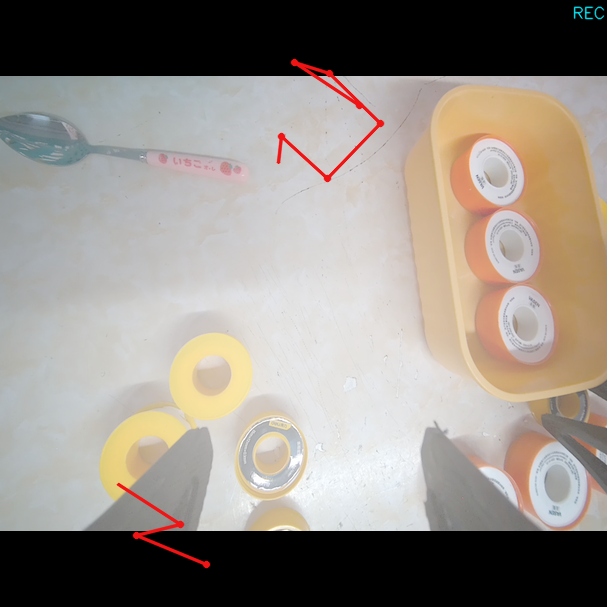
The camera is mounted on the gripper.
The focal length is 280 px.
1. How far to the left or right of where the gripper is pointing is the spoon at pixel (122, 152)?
left by 0.151 m
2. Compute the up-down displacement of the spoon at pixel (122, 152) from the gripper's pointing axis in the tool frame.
up by 0.077 m
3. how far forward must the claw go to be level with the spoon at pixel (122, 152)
around 0.187 m
